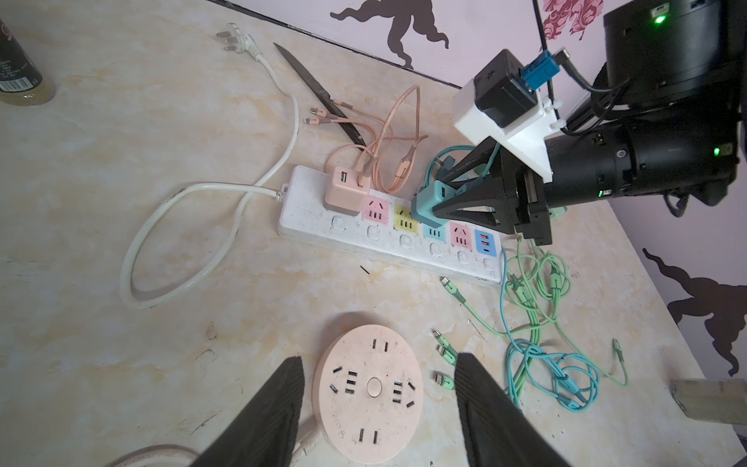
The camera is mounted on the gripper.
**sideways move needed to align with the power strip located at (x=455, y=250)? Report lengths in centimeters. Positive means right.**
10.3

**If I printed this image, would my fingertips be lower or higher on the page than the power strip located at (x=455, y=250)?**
lower

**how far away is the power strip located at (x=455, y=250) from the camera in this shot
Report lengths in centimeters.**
34.1

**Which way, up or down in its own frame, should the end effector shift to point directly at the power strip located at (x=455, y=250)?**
down

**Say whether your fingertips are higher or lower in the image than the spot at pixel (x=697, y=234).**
lower

